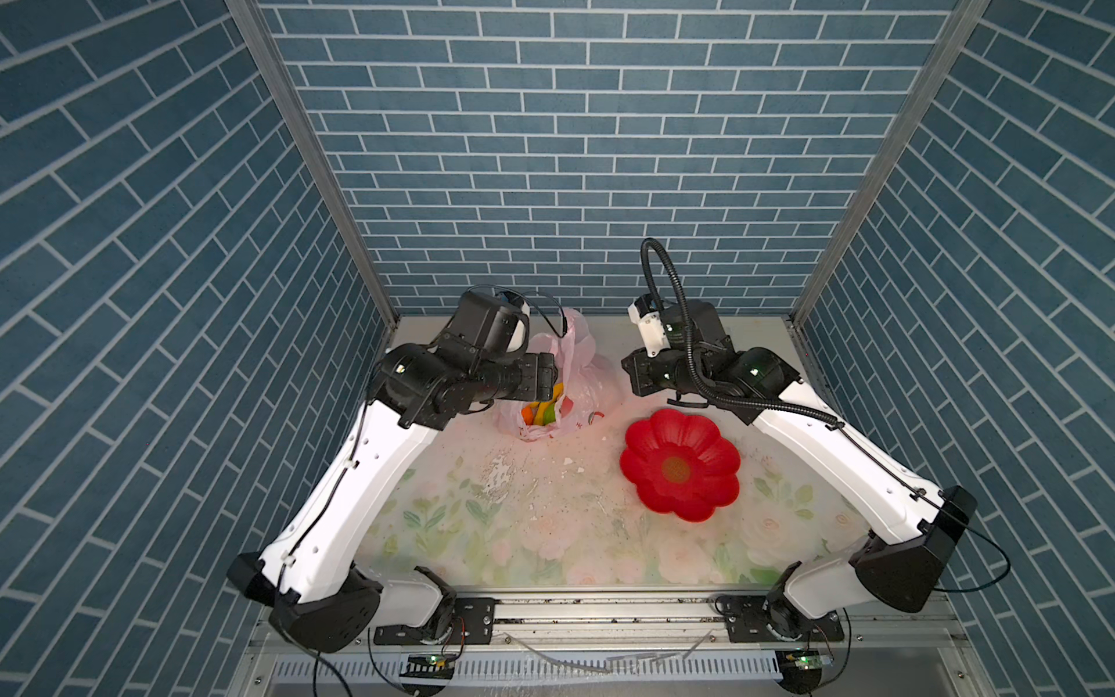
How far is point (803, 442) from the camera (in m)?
0.464
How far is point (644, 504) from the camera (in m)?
0.840
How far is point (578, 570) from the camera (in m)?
0.810
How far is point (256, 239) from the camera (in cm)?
74.3
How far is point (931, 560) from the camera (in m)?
0.393
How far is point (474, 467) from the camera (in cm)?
94.3
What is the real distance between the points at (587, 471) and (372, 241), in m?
0.784
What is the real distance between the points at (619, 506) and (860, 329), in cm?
69.7
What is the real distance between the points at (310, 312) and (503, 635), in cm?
73.7
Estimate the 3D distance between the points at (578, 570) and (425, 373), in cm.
57.9
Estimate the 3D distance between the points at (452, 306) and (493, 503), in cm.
61.2
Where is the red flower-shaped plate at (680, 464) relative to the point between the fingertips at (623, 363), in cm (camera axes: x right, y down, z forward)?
14.8, 22.8, 21.2
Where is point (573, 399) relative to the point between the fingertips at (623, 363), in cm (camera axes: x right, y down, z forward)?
-8.9, 7.8, 15.5
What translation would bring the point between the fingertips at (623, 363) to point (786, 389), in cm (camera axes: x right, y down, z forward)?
15.7, 2.4, -25.2
